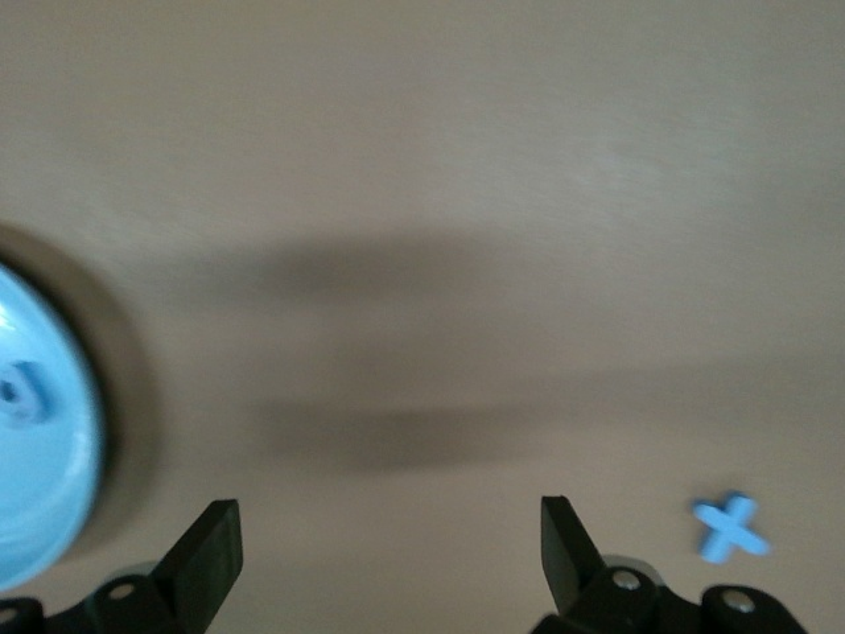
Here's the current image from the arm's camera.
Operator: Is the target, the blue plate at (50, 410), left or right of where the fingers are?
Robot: Left, judging by the image.
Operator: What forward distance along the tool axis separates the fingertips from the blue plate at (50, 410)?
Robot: It's 105mm.
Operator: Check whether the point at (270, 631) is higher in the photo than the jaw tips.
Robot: No.
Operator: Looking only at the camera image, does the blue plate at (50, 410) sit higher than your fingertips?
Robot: Yes.
